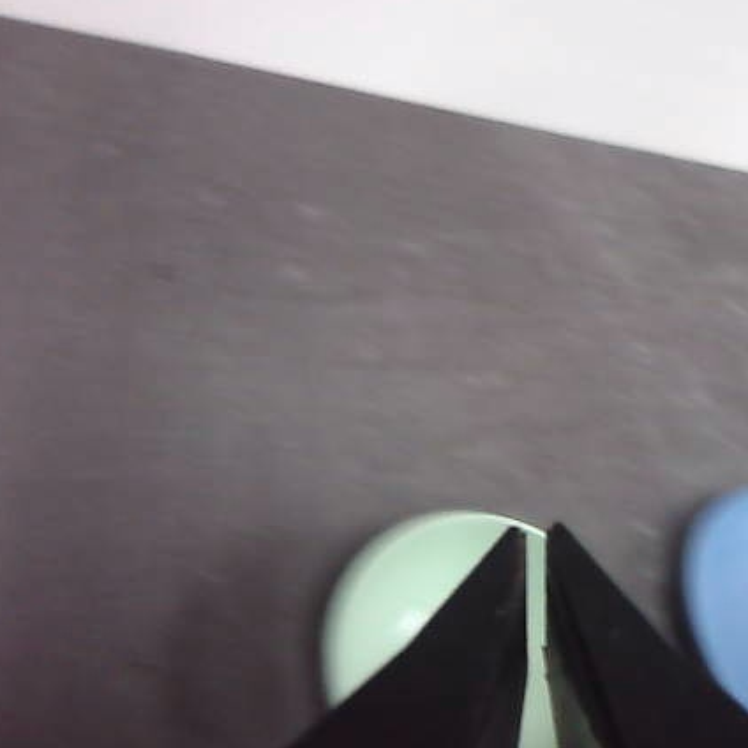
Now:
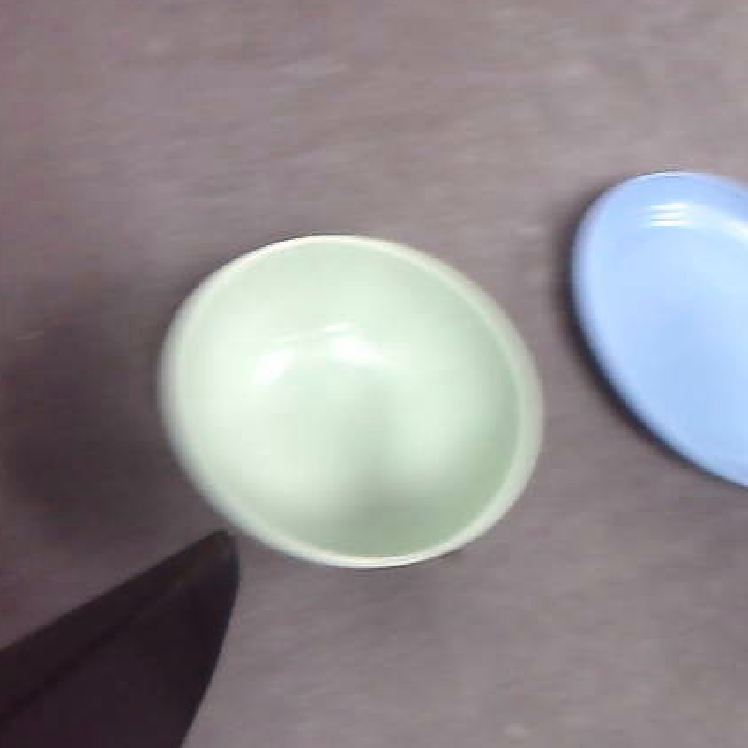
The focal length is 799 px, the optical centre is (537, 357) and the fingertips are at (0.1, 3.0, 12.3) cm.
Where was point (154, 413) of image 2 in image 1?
[305, 660]
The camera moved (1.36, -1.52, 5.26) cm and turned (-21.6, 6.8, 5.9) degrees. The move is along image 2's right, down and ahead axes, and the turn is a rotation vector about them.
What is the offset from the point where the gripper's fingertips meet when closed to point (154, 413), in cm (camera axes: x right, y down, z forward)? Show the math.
Match in image 1: (305, 660)
Lens distortion: small
With the camera's turn undone = (305, 660) rotated by (21.6, -6.8, -5.9) degrees = (235, 377)
Disparity in x = 235 − 154 = 81 px
Pixels from centre = 235 − 537 = -302 px
Depth = (focal length × move right − pixels from centre × move ahead) ÷ disparity = (799 × 1.36 − (-302) × 5.26) ÷ 81 = (1086.64 − (-1588.52)) ÷ 81 = 2675.16 ÷ 81 = 33.0 cm
Right of the camera ≈ -15.7 cm
Down from the camera ≈ 2.3 cm
From the fingertips = (right, down, depth) − fingertips = (-15.7, 2.3, 33.0) − (0.1, 3.0, 12.3) = (-15.8, -0.7, 20.7) cm
If I closed now, would that point be between the fingertips? no
